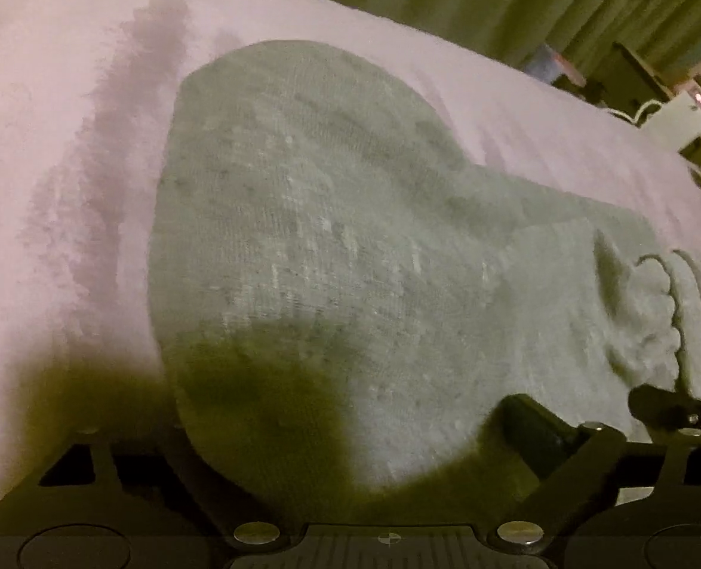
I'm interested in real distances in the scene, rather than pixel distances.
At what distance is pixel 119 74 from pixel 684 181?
78.2cm

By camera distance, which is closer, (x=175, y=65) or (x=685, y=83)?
(x=175, y=65)

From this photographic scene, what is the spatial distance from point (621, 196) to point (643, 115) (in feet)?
3.293

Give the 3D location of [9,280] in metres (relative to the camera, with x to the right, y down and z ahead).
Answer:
(-0.125, -0.003, 0.127)

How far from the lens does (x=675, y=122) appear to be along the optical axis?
3.156ft

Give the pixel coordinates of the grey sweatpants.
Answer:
(362,258)

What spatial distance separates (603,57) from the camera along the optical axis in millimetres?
1239

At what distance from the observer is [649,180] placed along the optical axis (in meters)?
0.478

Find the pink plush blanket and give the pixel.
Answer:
(16, 152)

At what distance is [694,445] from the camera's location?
6.6cm

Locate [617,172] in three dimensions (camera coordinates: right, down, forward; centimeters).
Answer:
(30.2, -13.1, 43.3)

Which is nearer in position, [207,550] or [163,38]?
[207,550]

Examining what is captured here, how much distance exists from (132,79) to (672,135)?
1328 mm

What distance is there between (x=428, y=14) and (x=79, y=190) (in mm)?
1179

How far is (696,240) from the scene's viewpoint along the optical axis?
0.457 m

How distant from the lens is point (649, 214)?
1.363 feet

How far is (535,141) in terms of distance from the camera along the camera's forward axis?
1.214 feet

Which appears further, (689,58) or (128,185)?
(689,58)

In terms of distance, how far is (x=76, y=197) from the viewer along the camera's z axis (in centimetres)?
15.5
